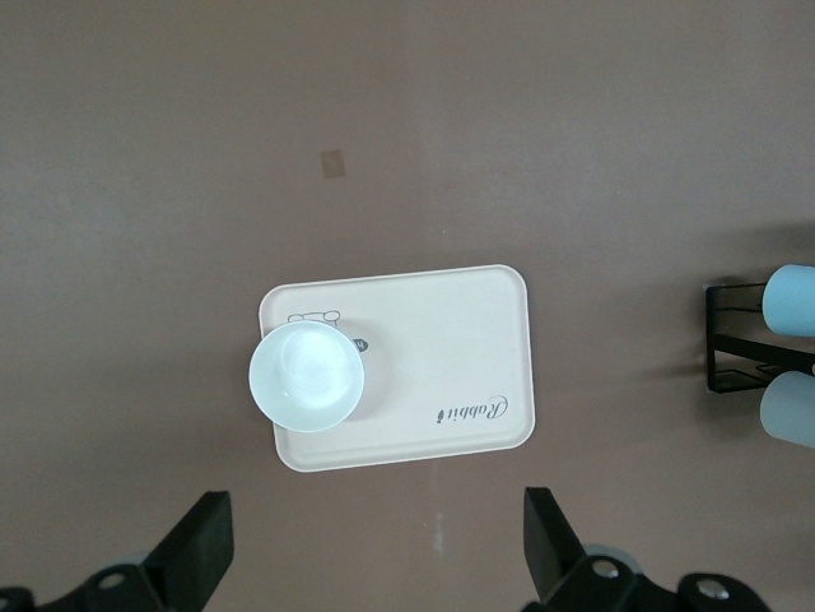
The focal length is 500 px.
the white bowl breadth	120 millimetres
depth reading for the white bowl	557 millimetres
